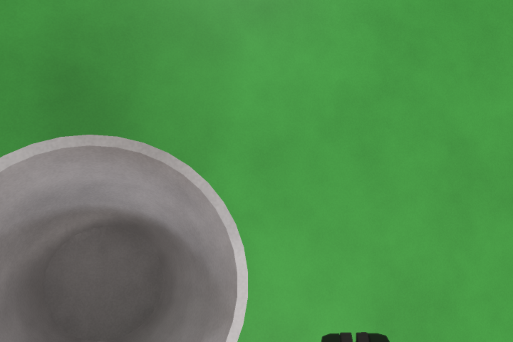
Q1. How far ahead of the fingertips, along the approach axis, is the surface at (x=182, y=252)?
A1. About 3.3 in.

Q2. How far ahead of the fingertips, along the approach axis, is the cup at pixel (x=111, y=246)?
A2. About 4.6 in.

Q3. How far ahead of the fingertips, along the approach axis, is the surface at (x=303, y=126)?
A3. About 7.1 in.

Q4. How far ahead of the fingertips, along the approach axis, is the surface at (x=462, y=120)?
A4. About 8.7 in.

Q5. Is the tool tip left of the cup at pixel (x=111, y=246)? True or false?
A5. false

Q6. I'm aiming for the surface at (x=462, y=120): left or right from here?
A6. Right, I think.

